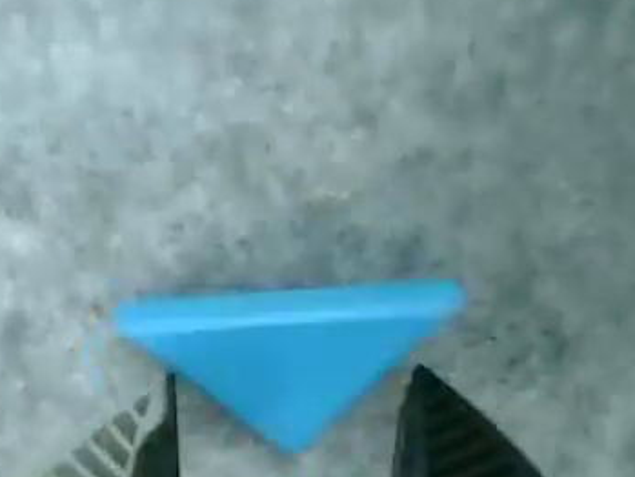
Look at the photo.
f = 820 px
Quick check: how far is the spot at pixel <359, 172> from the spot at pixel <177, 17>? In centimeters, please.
Straight line: 3.1 centimeters.
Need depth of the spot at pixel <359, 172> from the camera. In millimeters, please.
About 112 millimeters from the camera.
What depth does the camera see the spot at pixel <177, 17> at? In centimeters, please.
10.1 centimeters or so.
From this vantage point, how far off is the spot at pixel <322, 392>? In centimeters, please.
Its depth is about 11.5 centimeters.
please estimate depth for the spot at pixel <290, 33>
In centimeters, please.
Approximately 10.4 centimeters.
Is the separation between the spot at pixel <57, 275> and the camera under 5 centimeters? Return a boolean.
false
